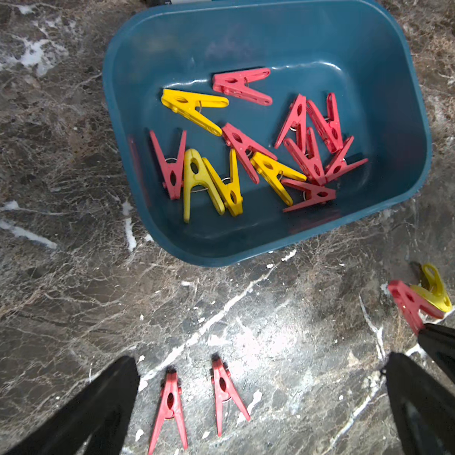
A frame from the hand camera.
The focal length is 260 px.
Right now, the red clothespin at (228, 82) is 0.21 m from the gripper tips.
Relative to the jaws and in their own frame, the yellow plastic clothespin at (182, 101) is 0.07 m to the left, 0.07 m up and 0.18 m forward.
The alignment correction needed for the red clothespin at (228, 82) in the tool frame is 0.03 m to the left and 0.09 m up.
